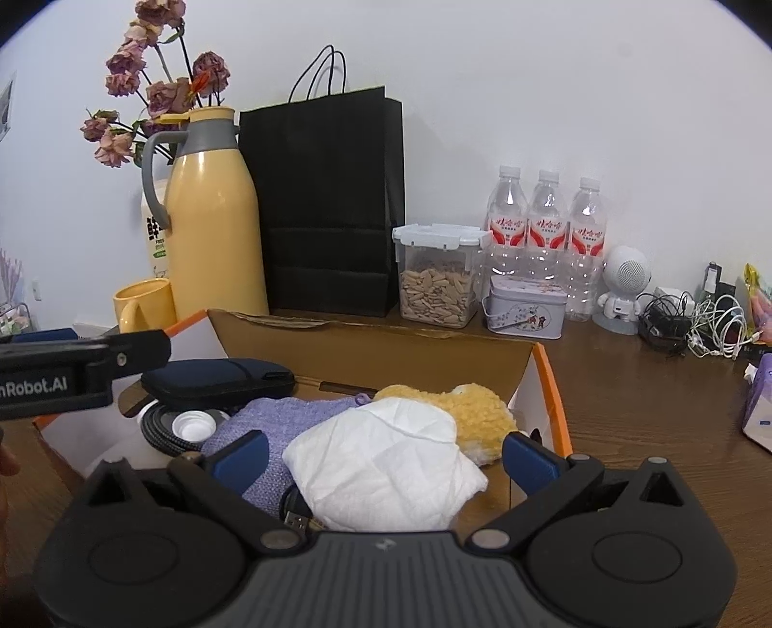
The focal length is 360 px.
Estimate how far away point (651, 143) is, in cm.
39.1
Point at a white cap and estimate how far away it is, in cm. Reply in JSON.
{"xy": [545, 175], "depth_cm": 45.7}
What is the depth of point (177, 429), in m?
0.198
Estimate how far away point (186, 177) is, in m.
0.359
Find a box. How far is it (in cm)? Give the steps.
Position in the image: (440, 260)
Edge pixels: (398, 269), (482, 280)
Apparent span = sqrt((482 - 398)**2 + (280 - 269)**2) = 85 px
Actual span ~ 11.3 cm
Distance = focal length * actual span / apparent span = 360 * 11.3 / 85 = 47.9 cm
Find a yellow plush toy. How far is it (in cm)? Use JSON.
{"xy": [483, 417], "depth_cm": 21.8}
